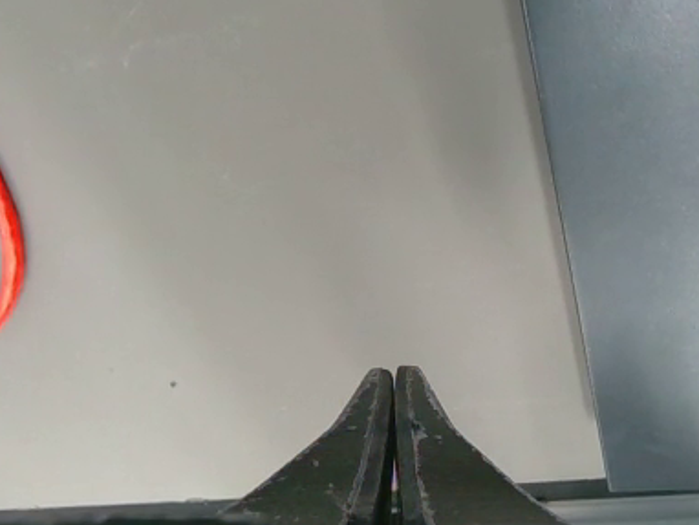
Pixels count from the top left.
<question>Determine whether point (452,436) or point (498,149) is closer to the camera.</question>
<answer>Point (452,436).</answer>
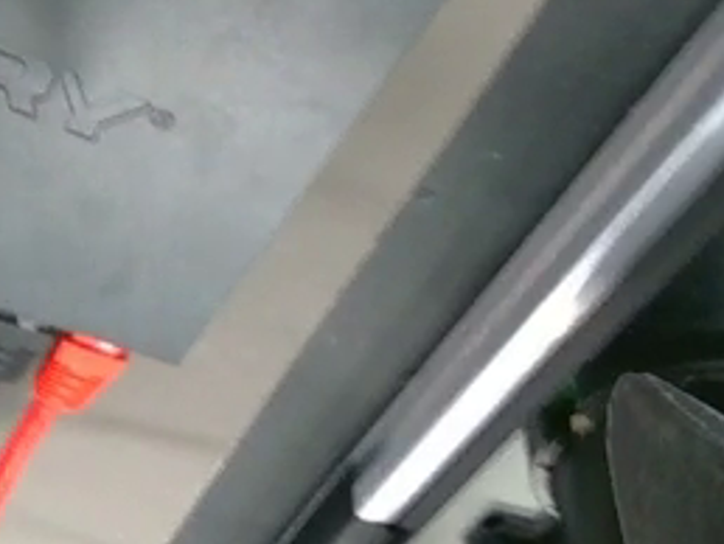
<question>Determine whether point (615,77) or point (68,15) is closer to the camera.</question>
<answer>Point (68,15).</answer>
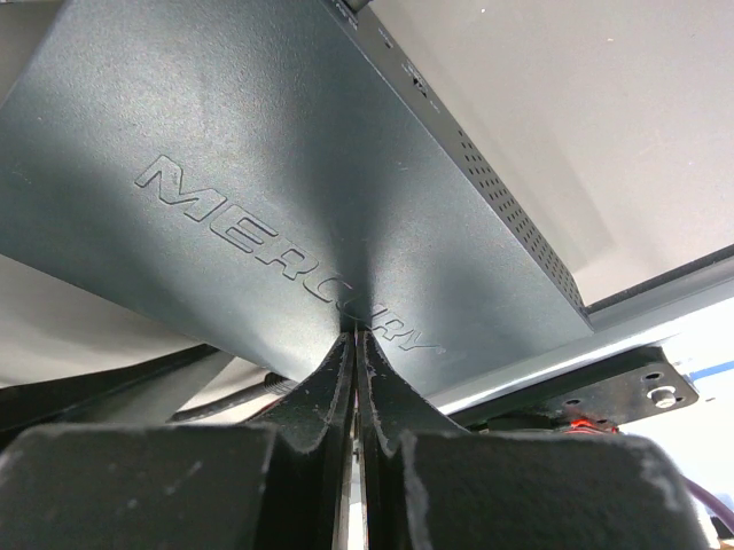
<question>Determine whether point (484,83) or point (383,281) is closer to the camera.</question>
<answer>Point (484,83).</answer>
